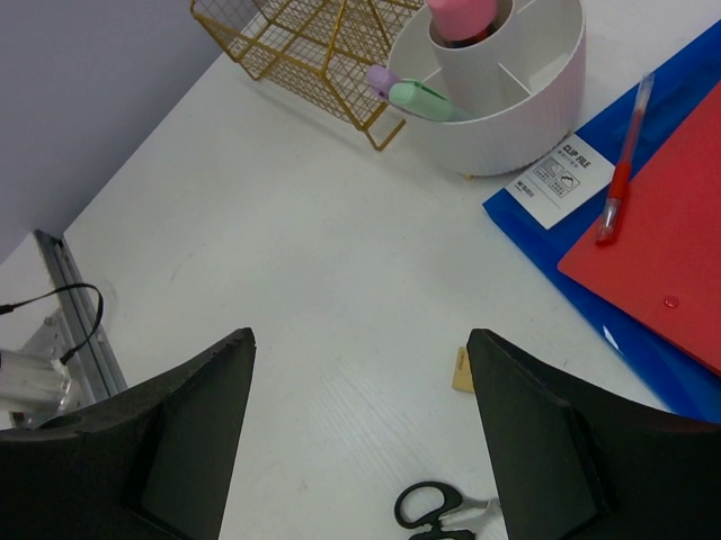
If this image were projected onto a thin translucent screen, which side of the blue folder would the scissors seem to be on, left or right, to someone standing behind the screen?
right
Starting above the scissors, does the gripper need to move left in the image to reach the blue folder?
no
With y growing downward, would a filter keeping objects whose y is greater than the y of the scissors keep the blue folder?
no
